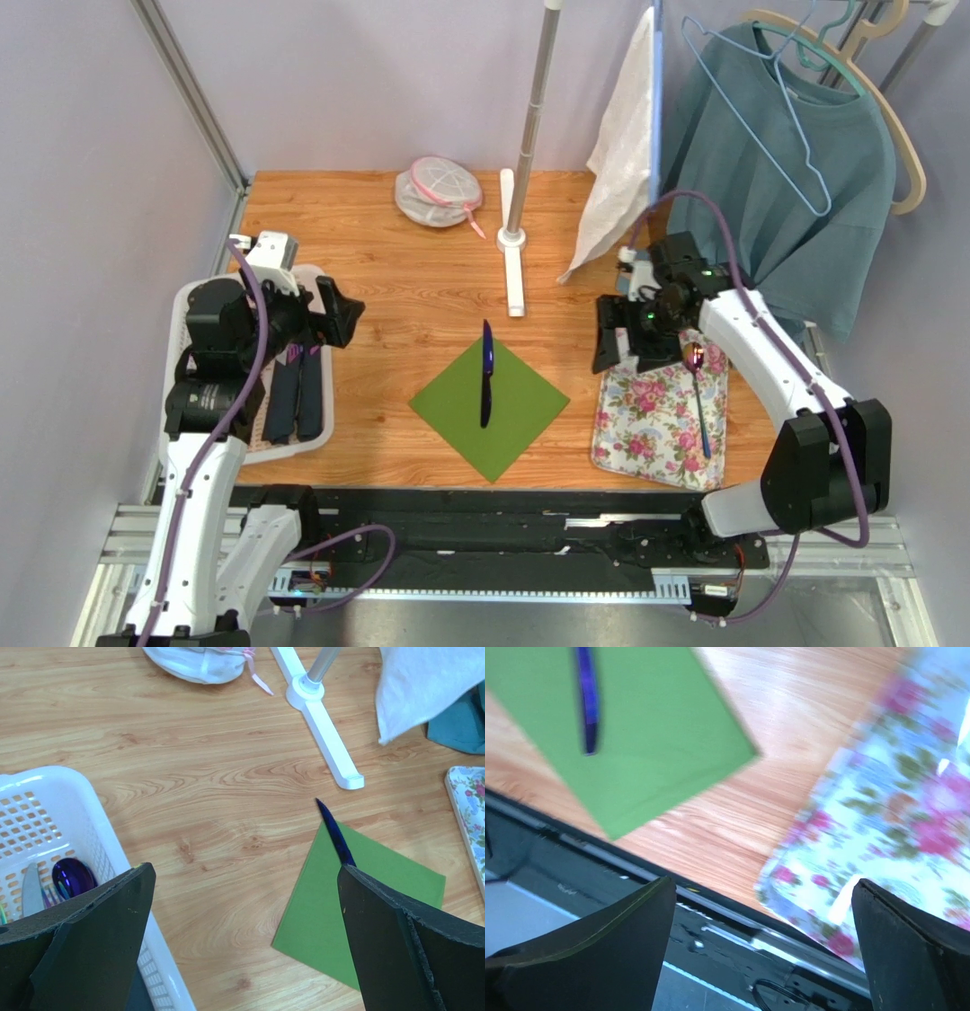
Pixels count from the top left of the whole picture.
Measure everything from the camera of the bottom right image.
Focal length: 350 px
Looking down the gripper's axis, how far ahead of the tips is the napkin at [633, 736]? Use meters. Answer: Around 0.159 m.
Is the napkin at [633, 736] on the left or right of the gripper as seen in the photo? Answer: Left.
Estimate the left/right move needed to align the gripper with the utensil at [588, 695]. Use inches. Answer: Left 5.5 in.
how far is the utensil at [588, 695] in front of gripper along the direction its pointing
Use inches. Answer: Around 7.1 in.
